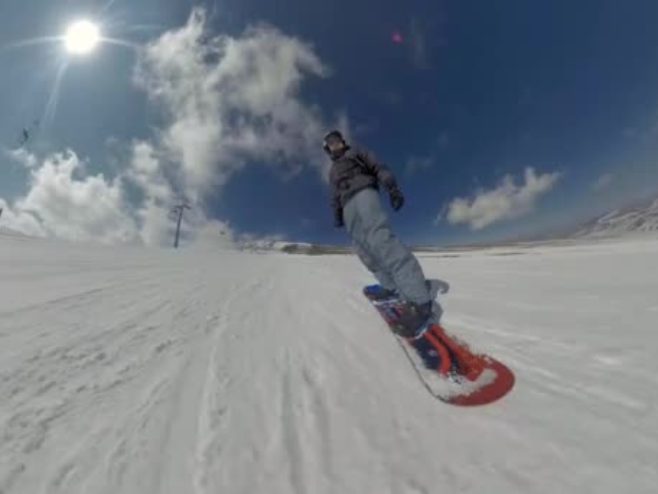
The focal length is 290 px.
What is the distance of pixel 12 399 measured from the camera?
1320mm

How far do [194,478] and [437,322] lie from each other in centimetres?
230

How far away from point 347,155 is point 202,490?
308cm

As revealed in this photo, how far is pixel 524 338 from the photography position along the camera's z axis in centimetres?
218

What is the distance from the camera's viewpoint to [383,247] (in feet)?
9.29

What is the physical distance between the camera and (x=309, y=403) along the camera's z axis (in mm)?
1513

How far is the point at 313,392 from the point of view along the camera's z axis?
5.31 ft

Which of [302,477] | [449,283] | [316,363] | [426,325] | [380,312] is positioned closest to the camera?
[302,477]

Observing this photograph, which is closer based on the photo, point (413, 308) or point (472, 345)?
point (472, 345)

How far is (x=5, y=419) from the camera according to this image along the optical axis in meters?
1.18

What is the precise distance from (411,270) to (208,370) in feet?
6.13

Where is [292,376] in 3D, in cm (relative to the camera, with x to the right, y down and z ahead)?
(-22, 80, 179)

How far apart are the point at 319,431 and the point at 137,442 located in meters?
0.75

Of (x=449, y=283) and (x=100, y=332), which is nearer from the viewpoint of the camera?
(x=100, y=332)

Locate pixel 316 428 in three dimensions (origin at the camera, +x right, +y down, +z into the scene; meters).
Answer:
(-0.05, 0.83, 1.33)

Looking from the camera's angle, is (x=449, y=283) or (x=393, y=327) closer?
(x=393, y=327)

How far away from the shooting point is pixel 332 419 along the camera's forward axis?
54.5 inches

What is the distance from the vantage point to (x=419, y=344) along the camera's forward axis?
7.31 ft

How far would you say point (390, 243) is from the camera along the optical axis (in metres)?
2.84

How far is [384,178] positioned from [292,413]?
2.52 metres

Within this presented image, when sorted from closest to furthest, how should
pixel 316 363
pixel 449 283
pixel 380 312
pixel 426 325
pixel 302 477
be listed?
pixel 302 477
pixel 316 363
pixel 426 325
pixel 380 312
pixel 449 283

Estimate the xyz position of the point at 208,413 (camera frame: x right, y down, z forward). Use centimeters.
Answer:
(-58, 81, 139)

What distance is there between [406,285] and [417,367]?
960 millimetres
